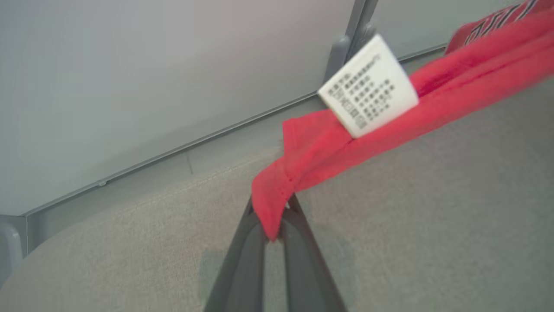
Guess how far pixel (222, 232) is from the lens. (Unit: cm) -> I'd say 23.6 cm.
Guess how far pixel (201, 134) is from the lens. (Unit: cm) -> I'd say 49.4 cm.
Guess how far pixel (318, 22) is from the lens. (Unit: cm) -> I'd say 37.8 cm.
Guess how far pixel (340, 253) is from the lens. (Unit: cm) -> I'd say 22.0 cm.
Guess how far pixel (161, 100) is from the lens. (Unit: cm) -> I'd say 36.9 cm.
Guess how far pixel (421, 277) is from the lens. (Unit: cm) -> I'd say 20.5 cm.
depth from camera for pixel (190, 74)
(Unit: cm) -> 35.4 cm, roughly.
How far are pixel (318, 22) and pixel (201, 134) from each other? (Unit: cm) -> It's about 33.1 cm.
